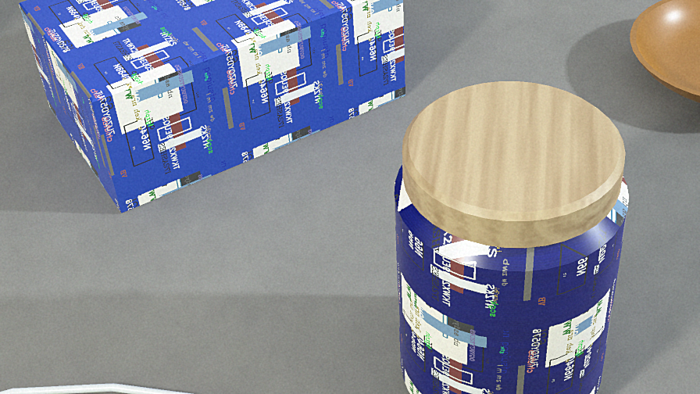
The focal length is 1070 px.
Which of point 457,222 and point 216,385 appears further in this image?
point 216,385

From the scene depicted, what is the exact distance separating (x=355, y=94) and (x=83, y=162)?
0.455 ft

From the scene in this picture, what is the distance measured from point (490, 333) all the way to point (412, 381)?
0.189ft

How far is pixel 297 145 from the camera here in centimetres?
52.9

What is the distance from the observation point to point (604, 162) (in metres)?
0.331

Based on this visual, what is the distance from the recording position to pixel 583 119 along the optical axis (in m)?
0.347

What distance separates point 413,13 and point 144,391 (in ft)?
0.965

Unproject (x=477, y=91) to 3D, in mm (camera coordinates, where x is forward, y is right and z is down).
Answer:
(362, 43, -36)

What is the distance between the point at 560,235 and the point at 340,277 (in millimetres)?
154

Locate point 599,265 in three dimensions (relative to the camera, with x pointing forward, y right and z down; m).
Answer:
(0.337, 0.079, 0.022)

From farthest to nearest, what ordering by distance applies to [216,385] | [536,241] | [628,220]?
[628,220] → [216,385] → [536,241]

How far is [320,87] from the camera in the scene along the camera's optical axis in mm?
519

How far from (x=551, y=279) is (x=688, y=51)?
281mm

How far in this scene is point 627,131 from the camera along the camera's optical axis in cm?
52.2

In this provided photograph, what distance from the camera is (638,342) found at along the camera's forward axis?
422 mm

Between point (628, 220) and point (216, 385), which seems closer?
point (216, 385)

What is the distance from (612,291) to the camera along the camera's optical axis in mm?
362

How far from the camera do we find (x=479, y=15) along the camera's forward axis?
23.98 inches

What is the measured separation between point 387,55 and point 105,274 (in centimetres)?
17.6

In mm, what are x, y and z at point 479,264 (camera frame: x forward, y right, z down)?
(328, 40, 21)

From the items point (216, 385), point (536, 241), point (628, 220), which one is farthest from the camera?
point (628, 220)

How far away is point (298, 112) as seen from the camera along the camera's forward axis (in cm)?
52.1
